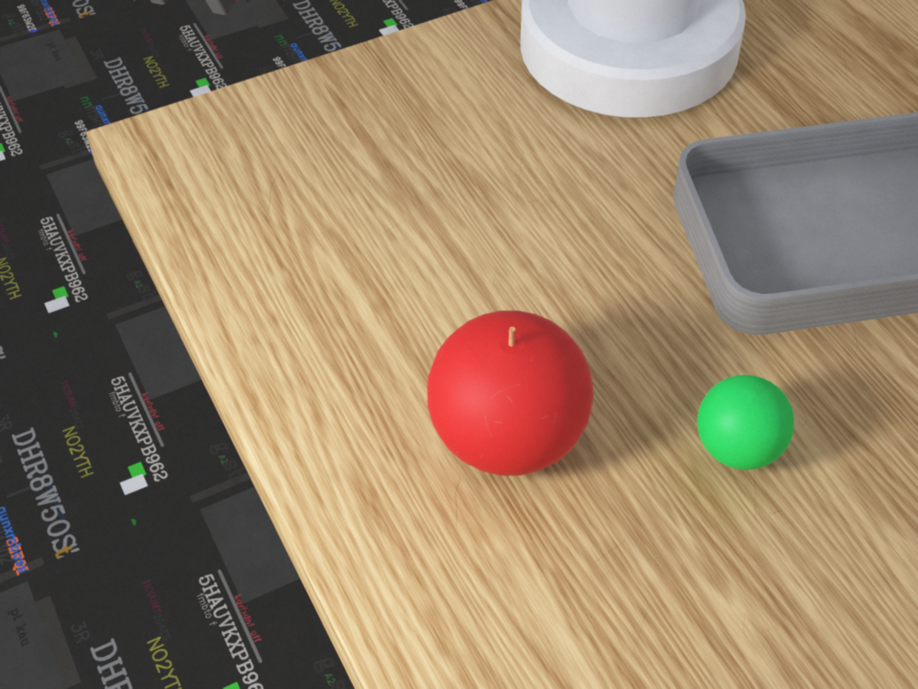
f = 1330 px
far object the spot at pixel 802,204 vs the ball at pixel 745,422 - the spot at pixel 802,204
far object the spot at pixel 870,155 vs the spot at pixel 68,477 - the spot at pixel 68,477
far object the spot at pixel 600,1 vs the spot at pixel 579,559 - the spot at pixel 600,1
